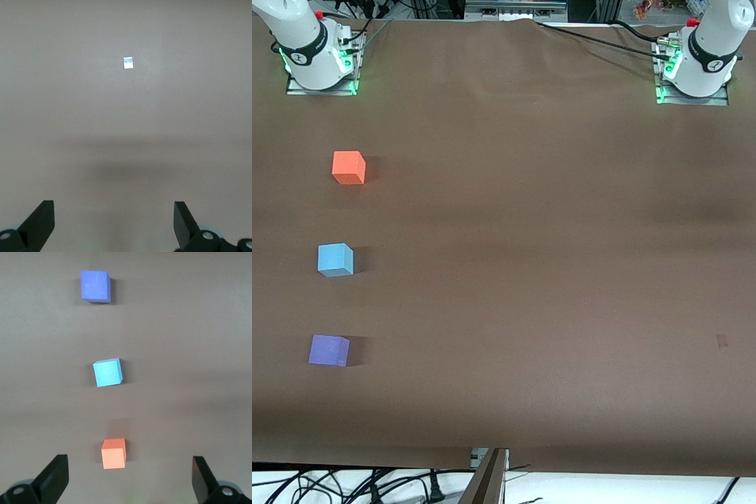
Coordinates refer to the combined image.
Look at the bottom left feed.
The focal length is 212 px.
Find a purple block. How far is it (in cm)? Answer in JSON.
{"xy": [95, 286], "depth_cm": 48.5}
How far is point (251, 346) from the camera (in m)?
0.589
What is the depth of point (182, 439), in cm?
64.9
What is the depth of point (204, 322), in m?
0.570
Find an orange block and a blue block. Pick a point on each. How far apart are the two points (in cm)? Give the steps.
Orange block: at (113, 454), depth ≈ 59.0 cm
Blue block: at (107, 372), depth ≈ 53.1 cm
Offset in the image plane ≈ 22.6 cm
Depth offset = 59.0 - 53.1 = 5.9 cm
Straight-line distance = sqrt(offset in the image plane^2 + depth offset^2) = sqrt(22.6^2 + 5.9^2) = 23.4 cm
